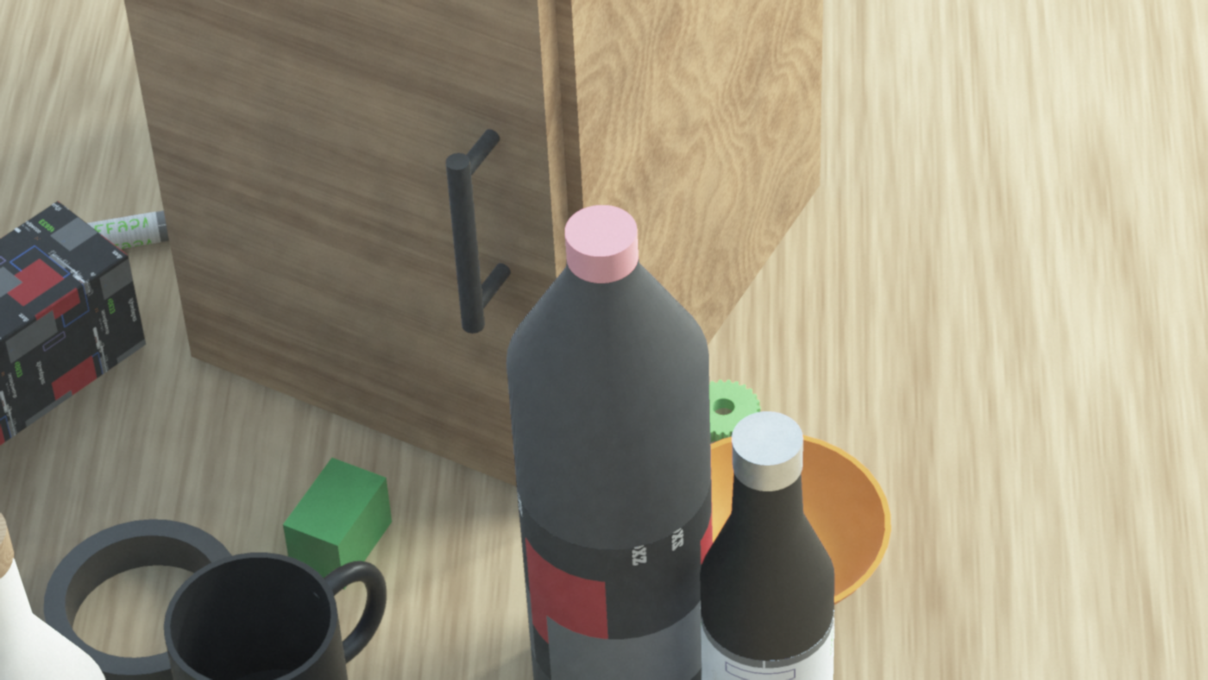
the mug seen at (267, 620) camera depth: 158 cm
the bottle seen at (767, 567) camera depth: 144 cm
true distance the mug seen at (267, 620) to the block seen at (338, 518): 8 cm
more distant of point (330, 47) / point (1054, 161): Point (1054, 161)
